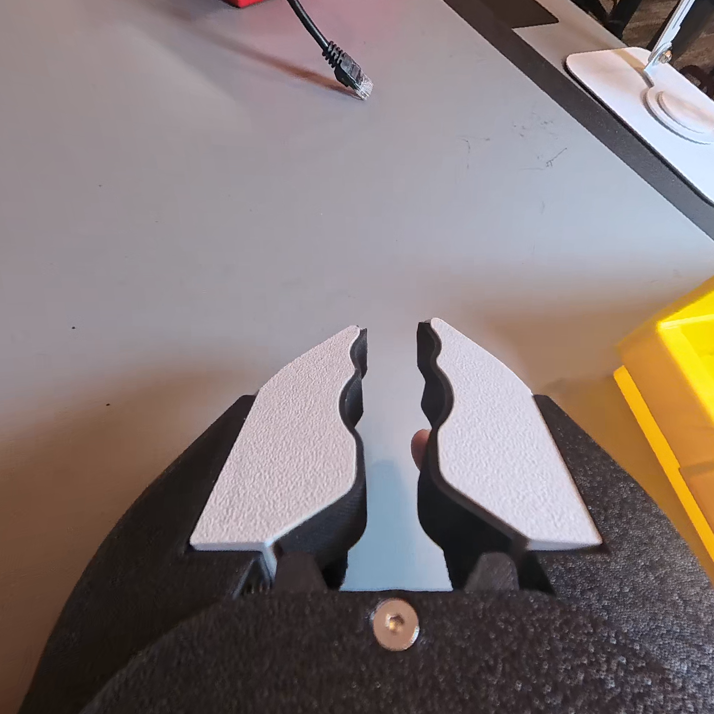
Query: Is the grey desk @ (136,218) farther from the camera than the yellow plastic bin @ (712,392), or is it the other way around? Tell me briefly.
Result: The grey desk, I'd say.
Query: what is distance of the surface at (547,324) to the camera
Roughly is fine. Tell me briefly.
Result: Around 21 cm.
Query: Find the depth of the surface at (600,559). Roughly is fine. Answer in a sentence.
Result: I'd estimate 6 cm.
